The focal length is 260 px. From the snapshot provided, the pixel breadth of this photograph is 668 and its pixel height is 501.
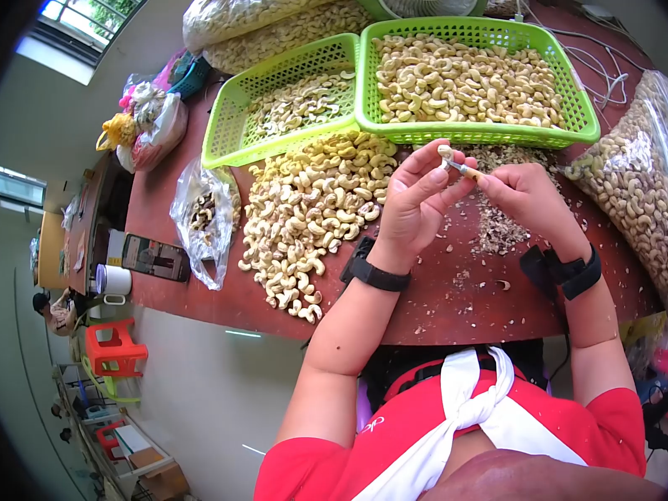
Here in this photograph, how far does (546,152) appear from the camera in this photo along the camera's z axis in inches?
10.69

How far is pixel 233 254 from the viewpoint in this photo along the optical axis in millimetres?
459

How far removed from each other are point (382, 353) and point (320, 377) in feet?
0.559

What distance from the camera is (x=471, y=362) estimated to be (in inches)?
10.53

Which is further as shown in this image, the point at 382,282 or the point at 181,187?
the point at 181,187

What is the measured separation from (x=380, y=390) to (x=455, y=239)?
28.7 centimetres

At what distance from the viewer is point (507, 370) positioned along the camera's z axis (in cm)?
19.7

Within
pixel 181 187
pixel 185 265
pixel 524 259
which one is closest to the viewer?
pixel 524 259

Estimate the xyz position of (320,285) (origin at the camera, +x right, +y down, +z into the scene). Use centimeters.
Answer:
(-2.1, 5.2, 38.5)

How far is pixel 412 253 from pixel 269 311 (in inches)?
10.14

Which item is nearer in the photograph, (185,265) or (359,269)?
(359,269)

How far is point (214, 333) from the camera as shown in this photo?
110.7cm

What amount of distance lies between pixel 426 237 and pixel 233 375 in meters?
1.124

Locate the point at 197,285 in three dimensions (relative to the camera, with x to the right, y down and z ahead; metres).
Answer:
(-0.294, 0.074, 0.493)

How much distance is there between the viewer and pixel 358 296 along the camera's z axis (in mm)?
288

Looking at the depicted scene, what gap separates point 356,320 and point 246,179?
0.347 m

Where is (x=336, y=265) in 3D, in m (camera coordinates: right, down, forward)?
(0.004, 0.022, 0.378)

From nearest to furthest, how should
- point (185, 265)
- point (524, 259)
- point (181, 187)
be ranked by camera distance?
point (524, 259) → point (181, 187) → point (185, 265)

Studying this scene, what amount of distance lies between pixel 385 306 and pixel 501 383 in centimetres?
16.2

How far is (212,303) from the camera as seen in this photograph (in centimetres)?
47.2

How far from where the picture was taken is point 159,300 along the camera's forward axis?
54.7 centimetres

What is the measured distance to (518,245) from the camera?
0.283 metres

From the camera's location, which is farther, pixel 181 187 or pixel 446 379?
pixel 181 187
